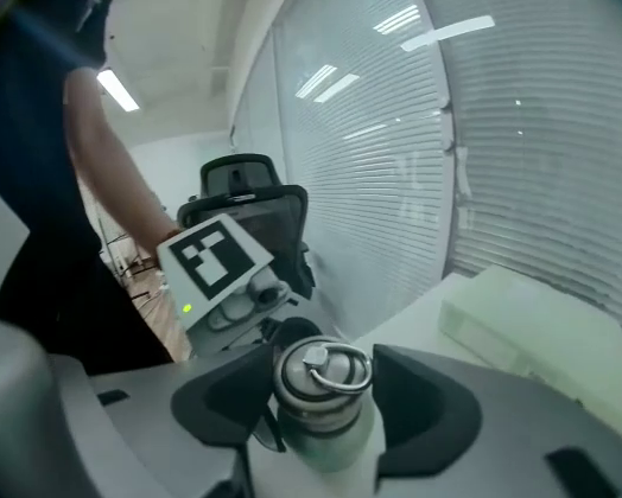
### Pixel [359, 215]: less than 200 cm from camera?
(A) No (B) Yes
B

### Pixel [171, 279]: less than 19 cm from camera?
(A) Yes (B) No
A

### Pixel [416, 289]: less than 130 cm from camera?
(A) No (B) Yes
B

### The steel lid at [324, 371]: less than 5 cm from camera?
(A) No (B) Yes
A

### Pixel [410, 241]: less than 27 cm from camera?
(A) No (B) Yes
A

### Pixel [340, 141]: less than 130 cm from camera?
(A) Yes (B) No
A

